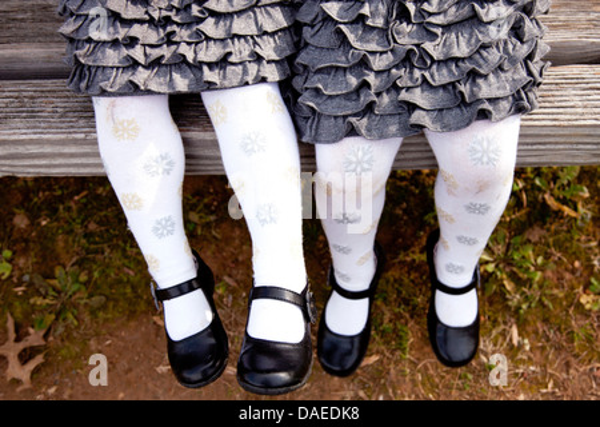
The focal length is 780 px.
Query: I'd like the distance from the camera to the shoe strap near <287, 298>. [cm] Just the number.
Result: 70.6
Query: The surface at <498, 111> further away than the surface at <62, 264>?
Result: no
Query: Is the surface at <267, 22> located more distant from the camera compared to the black mary jane shoe near <442, 332>?
Result: no
Query: distance from camera to the surface at <583, 131>? [cm] Just the number.
Result: 73.6
Query: dist the black mary jane shoe near <442, 332> to the shoe strap near <287, 298>? [cm] Just the number.
Result: 25.6
